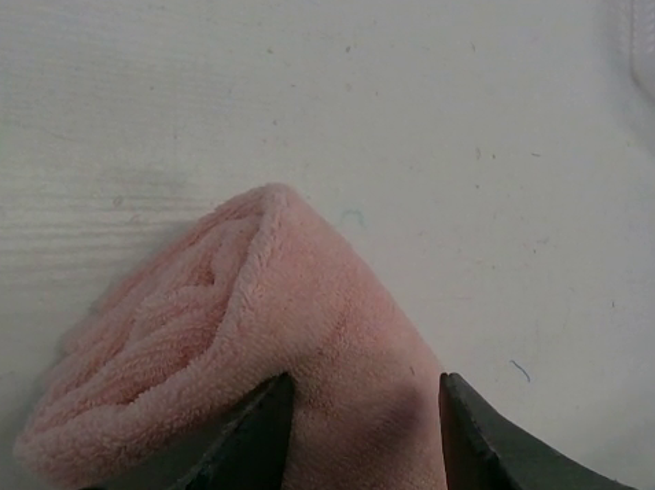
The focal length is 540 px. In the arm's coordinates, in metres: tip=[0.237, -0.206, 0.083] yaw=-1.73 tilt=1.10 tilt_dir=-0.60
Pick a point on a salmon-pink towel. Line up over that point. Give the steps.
Salmon-pink towel: pixel (264, 331)
Going straight down, the gripper lands at: (365, 382)
Gap right in the image ~ -0.030 m
Gap up in the image ~ 0.013 m
Image right, in the arm's axes = (cos(yaw), sin(yaw)) = (cos(-1.73), sin(-1.73)) = (-0.159, -0.987)
Image up, in the arm's axes = (-sin(yaw), cos(yaw)) = (0.987, -0.159)
Move = gap right * image right + gap up * image up = -0.030 * (-0.159, -0.987) + 0.013 * (0.987, -0.159) = (0.018, 0.028) m
Goal = tip + move = (0.237, -0.206) + (0.018, 0.028) = (0.255, -0.178) m
Distance to move = sqrt(0.018**2 + 0.028**2) = 0.033 m
Lined up already (within 0.02 m)? 0.033 >= 0.02, so no
